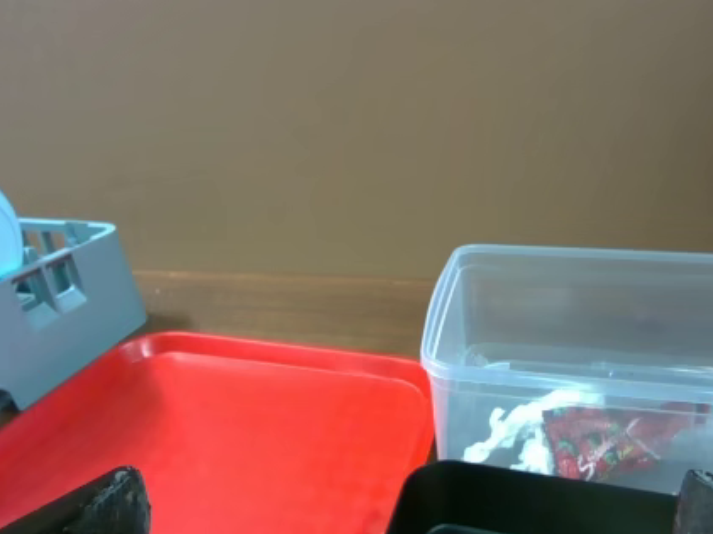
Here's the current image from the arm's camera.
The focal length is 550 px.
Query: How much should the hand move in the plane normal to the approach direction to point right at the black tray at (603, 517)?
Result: right 102 mm, down 160 mm
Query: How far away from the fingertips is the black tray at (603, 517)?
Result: 240 mm
